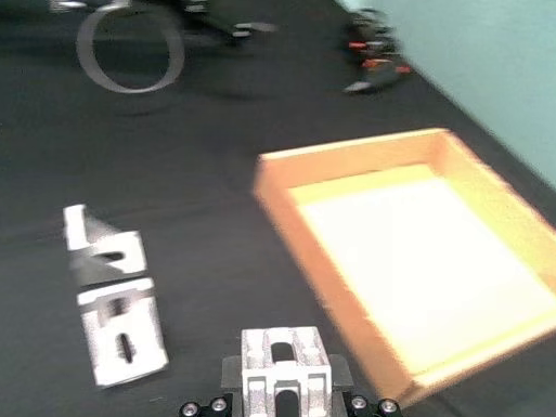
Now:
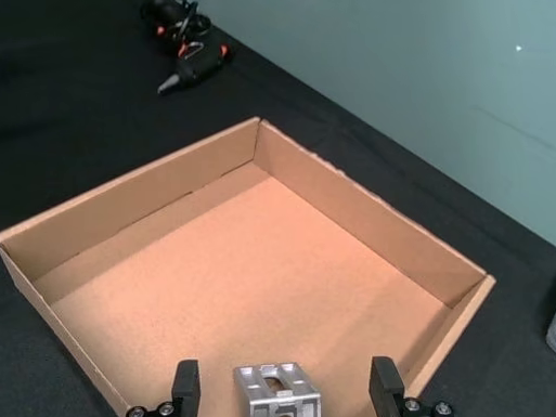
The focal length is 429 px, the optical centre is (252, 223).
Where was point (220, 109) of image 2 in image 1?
[392, 115]
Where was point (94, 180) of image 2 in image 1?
[297, 143]
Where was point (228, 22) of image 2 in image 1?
hidden
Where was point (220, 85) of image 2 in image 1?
[394, 97]
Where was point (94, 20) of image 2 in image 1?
[300, 28]
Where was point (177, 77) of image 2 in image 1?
[364, 84]
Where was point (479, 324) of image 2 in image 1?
out of view
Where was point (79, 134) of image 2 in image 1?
[287, 110]
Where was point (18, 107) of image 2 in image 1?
[246, 82]
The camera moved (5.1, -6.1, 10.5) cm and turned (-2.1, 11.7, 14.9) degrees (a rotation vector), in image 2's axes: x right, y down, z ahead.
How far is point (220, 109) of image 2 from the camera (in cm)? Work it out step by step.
Match in image 1: (392, 115)
Lens distortion: small
Without the rotation = (392, 115) rotated by (2.1, -11.7, -14.9) degrees = (269, 82)
Shift in x = 269 − 220 = 49 px
Pixels from centre = 269 − 252 = 17 px
Depth = (focal length × move right − pixels from centre × move ahead) / shift = (429 × 5.1 − 17 × 10.5) / 49 = (2187.9 − 178.5) / 49 = 2009.4 / 49 = 41.0 cm
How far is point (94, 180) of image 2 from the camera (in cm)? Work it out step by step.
Match in image 1: (297, 143)
Lens distortion: small
Without the rotation = (297, 143) rotated by (2.1, -11.7, -14.9) degrees = (186, 129)
Shift in x = 186 − 94 = 92 px
Pixels from centre = 186 − 252 = -66 px
Depth = (focal length × move right − pixels from centre × move ahead) / shift = (429 × 5.1 − (-66) × 10.5) / 92 = (2187.9 − (-693)) / 92 = 2880.9 / 92 = 31.3 cm
